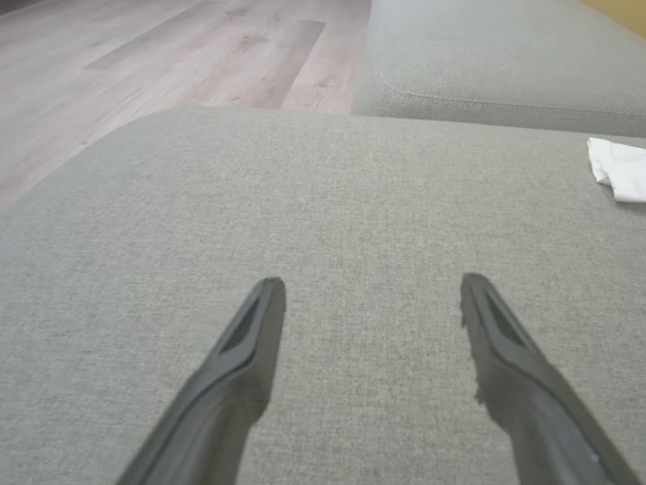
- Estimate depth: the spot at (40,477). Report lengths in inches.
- The spot at (40,477) sits about 7 inches away.
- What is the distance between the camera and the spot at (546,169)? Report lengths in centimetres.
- Its depth is about 32 centimetres.
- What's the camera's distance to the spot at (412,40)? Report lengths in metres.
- Somewhere near 0.69 metres.
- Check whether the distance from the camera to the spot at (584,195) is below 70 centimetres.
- yes
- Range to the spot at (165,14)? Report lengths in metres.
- 2.26 metres, roughly.
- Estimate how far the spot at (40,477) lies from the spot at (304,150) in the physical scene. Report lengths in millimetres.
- That's roughly 259 millimetres.
